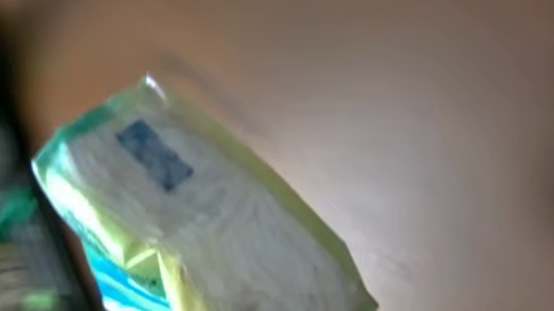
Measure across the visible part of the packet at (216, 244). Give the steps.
Physical size ≈ 2.8 cm
Edges: (160, 292), (287, 185)
Apparent size = √((287 - 160)² + (292 - 185)²) = 166 px
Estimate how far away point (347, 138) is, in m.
0.233
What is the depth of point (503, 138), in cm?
19.2
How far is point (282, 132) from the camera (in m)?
0.255
